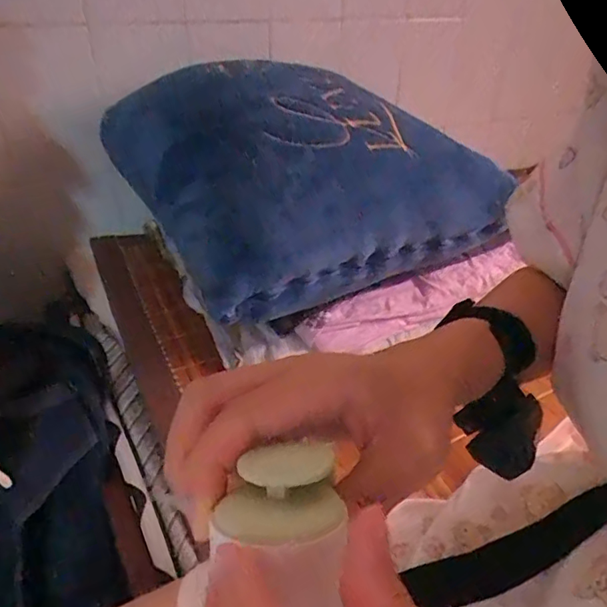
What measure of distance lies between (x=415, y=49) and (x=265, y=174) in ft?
2.401

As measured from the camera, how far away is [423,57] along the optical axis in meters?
1.138

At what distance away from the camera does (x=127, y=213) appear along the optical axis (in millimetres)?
1051

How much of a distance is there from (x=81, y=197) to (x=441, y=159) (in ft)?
2.137

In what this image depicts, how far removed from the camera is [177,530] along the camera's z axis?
0.510 meters

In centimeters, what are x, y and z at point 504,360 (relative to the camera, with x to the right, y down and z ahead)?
(11.8, 3.3, 30.5)

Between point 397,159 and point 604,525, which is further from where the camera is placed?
point 397,159

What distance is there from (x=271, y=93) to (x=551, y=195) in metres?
0.436

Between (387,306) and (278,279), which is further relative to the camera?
(387,306)

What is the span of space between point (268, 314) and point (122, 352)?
0.265 meters

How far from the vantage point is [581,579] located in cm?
31.3

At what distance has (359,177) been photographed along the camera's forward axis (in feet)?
2.014

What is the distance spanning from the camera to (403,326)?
2.380 feet

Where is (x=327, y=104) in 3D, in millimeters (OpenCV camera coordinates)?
(31, -258, 673)

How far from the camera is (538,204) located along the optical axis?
36.3 centimetres

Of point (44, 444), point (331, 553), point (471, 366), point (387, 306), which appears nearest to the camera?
point (331, 553)

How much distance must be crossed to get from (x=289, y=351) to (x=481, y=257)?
1.097 feet

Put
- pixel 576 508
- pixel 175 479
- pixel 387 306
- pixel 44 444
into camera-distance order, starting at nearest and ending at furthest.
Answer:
1. pixel 175 479
2. pixel 576 508
3. pixel 44 444
4. pixel 387 306

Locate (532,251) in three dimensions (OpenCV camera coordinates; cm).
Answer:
(17.0, -3.8, 38.4)

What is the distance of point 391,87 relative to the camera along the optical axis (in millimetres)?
1108

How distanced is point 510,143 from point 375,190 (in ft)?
2.838

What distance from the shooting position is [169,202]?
627mm

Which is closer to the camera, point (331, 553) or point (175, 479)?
point (331, 553)
